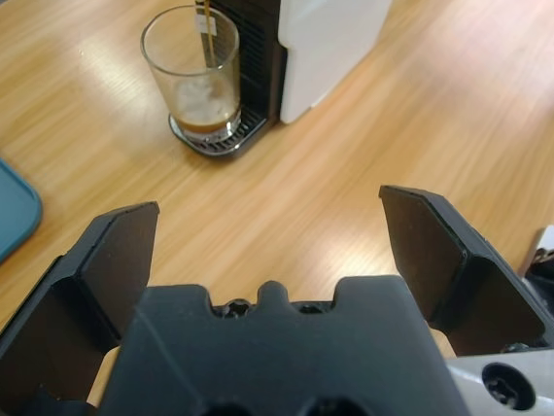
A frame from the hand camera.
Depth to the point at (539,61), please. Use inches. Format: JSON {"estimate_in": 15.6}
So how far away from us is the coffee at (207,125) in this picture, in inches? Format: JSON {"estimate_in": 10.1}
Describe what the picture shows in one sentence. A black gripper is open above a light wooden table, where a clear glass stands on the drip tray of a black and white coffee machine as coffee pours into it.
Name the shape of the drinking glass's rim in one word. Round
